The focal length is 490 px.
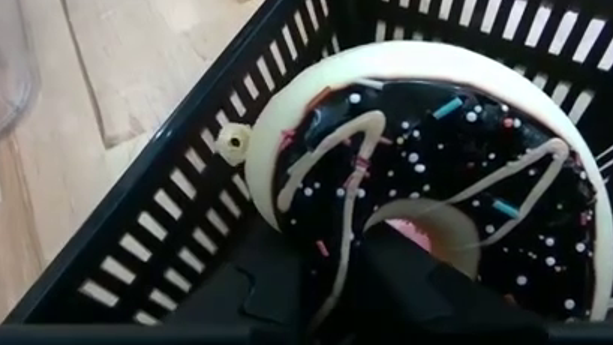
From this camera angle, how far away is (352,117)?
0.258ft

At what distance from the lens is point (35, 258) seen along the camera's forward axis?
16.9 cm

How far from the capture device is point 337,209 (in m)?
0.079

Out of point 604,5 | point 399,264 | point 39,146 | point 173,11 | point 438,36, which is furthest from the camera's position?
point 173,11

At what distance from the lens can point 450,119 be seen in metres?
0.079

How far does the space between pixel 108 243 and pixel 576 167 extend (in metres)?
0.097

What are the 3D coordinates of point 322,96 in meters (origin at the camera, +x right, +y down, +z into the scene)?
(0.003, -0.013, 0.082)

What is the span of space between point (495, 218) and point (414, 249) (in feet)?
0.052

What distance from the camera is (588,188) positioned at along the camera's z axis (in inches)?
3.33

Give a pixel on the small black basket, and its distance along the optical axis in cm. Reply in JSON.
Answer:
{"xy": [180, 237], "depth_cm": 13.0}

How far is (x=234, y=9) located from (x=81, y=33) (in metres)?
0.074

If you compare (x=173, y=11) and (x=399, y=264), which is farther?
(x=173, y=11)

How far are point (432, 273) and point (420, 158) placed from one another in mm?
19

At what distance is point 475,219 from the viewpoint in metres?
0.084

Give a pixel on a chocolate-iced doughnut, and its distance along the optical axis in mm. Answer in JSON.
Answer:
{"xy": [442, 183], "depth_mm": 82}

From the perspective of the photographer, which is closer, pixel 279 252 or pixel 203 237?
pixel 279 252

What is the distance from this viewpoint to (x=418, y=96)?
7.9 cm

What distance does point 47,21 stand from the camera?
22.7 cm

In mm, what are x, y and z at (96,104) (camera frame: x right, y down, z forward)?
(-89, -29, 199)
